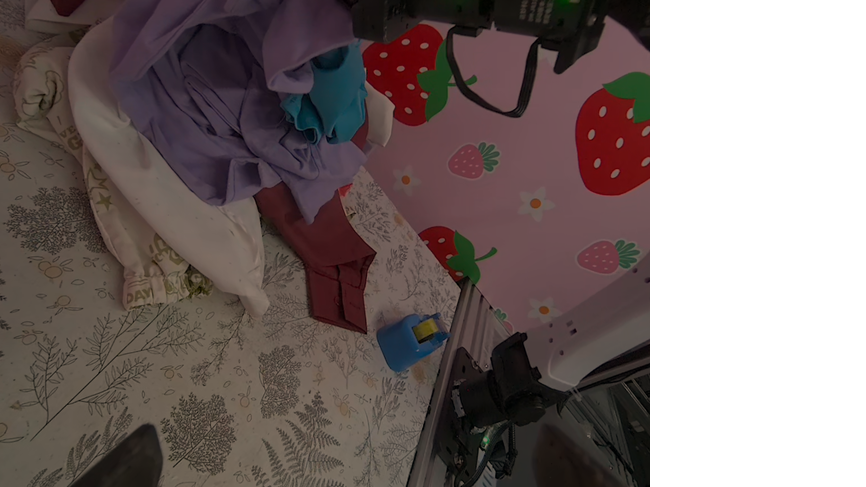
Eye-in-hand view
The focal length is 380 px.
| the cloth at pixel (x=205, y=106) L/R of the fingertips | Left. |
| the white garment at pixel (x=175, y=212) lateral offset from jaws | Left 15 cm. |
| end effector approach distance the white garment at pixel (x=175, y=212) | 23 cm. |
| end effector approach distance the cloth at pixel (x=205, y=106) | 29 cm. |
